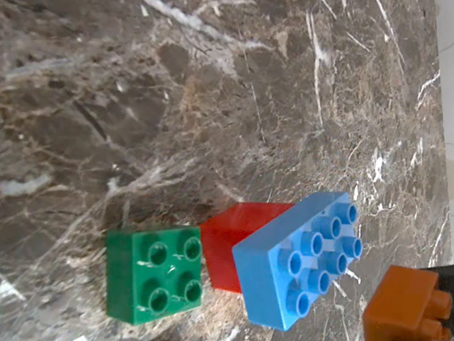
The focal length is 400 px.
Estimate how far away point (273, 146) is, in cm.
23.7
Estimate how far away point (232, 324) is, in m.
0.211
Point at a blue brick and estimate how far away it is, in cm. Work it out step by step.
Location: (291, 259)
Edges: (273, 219), (323, 293)
Apparent size = √((323 - 273)² + (293 - 219)²) = 89 px
Real size ≈ 3.5 cm
Distance from the camera = focal length × real size / apparent size = 400 × 3.5 / 89 = 15.7 cm
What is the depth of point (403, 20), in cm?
40.3
